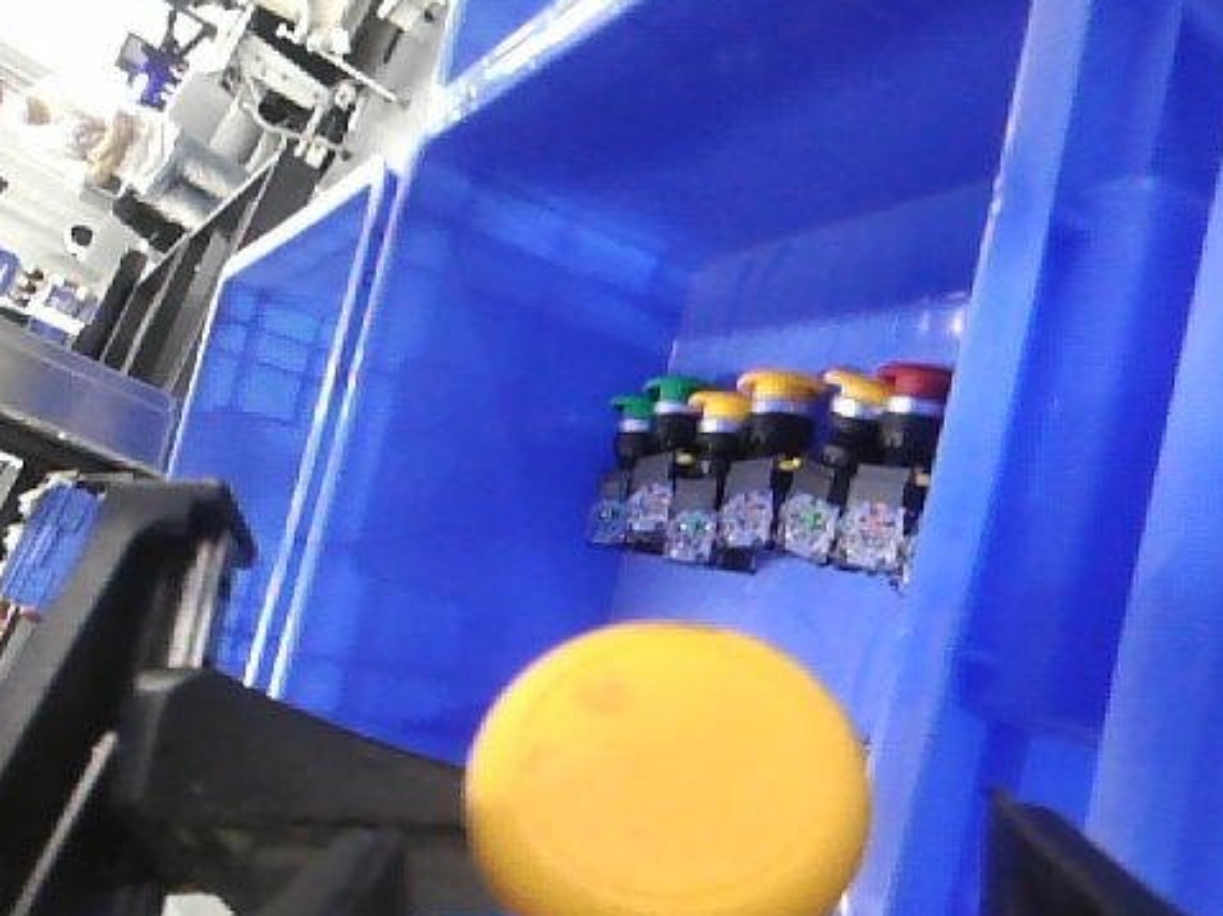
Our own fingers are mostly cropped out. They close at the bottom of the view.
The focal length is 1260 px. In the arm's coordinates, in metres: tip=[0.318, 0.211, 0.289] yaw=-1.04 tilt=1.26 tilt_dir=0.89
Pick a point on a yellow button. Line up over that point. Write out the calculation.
Yellow button: at (666, 786)
Spot straight below the gripper: (699, 912)
Gap right in the image ≈ 0.015 m (measured parallel to the ground, though from here the point appears left of the landing spot)
Gap up in the image ≈ -0.001 m
Image right, in the arm's axes = (cos(yaw), sin(yaw)) = (cos(-1.04), sin(-1.04)) = (0.506, -0.862)
Image up, in the arm's axes = (-sin(yaw), cos(yaw)) = (0.862, 0.506)
Move = gap right × image right + gap up × image up = 0.015 × (0.506, -0.862) + (-0.001) × (0.862, 0.506) = (0.007, -0.013) m
New position = tip + move = (0.318, 0.211) + (0.007, -0.013) = (0.325, 0.198) m
Length of the move = √(0.007² + (-0.013)²) = 0.015 m
Lined up before moving (within 0.02 m)? 0.015 < 0.02, so yes
